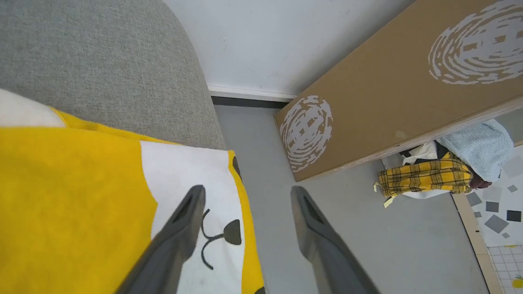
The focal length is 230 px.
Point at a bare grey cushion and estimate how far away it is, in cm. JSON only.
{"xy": [96, 57], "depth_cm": 17.1}
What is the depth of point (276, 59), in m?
0.55
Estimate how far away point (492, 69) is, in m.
0.34
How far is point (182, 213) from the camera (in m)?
0.09
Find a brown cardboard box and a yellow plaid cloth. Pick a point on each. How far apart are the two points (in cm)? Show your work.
Brown cardboard box: at (442, 72), depth ~ 40.0 cm
Yellow plaid cloth: at (400, 181), depth ~ 90.6 cm
Difference across the image ~ 36.0 cm
Depth difference = 90.6 - 40.0 = 50.6 cm
Distance = sqrt(difference across the image**2 + depth difference**2) = sqrt(36.0**2 + 50.6**2) = 62.1 cm
